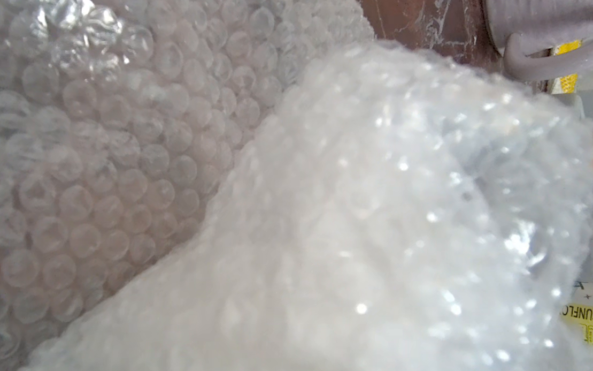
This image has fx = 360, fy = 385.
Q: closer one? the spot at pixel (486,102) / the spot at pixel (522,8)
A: the spot at pixel (486,102)
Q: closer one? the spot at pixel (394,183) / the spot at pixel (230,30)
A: the spot at pixel (394,183)
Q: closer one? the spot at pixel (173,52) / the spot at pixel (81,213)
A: the spot at pixel (81,213)
